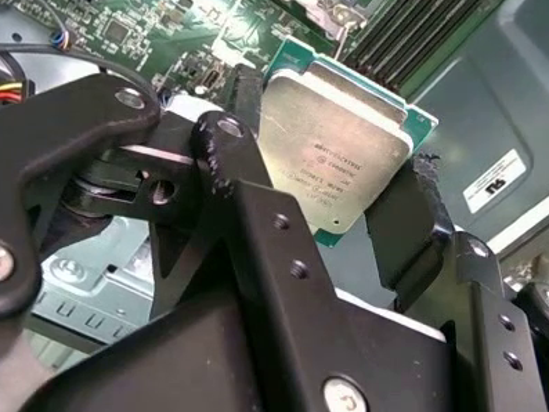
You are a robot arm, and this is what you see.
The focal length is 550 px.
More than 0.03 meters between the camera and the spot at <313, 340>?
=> Yep
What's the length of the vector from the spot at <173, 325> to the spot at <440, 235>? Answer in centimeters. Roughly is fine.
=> 7
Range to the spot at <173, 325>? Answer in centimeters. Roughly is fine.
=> 7
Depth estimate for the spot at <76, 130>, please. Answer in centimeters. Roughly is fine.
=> 9
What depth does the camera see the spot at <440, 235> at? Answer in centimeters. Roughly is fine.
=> 12
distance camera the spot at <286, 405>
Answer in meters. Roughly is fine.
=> 0.06
